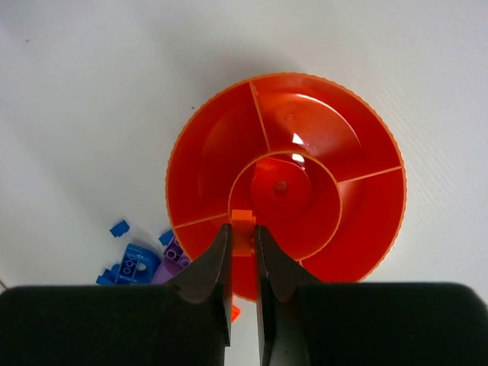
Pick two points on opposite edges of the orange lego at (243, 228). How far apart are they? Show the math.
Actual size ~ 2.3 cm
Opposite edges: (243, 210), (243, 256)
Apparent size = 256 - 210 = 46 px
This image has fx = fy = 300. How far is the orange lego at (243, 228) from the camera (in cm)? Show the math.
Distance from the camera = focal length * actual size / apparent size = 300 * 2.3 / 46 = 15.0 cm
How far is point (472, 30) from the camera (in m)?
0.243
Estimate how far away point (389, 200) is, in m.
0.194
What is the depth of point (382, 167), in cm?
19.0
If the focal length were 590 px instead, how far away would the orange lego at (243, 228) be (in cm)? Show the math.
Distance from the camera = focal length * actual size / apparent size = 590 * 2.3 / 46 = 29.5 cm
